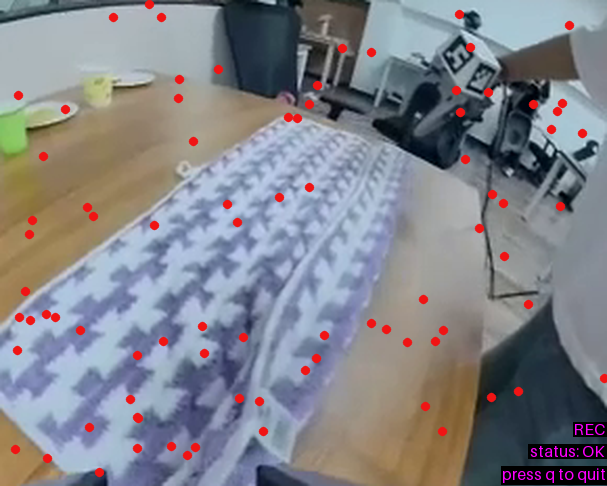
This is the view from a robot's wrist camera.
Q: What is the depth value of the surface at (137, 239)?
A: The surface at (137, 239) sits about 30.4 centimeters away.
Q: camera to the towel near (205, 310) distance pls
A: The camera is 26.3 centimeters from the towel near (205, 310).
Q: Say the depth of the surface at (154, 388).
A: About 19.2 centimeters.
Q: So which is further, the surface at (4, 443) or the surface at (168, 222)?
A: I think the surface at (168, 222).
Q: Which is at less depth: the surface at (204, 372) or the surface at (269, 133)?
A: The nearer one is the surface at (204, 372).
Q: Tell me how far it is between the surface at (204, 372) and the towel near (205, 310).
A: Around 6.1 centimeters, point to point.
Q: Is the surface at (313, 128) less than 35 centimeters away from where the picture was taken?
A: no
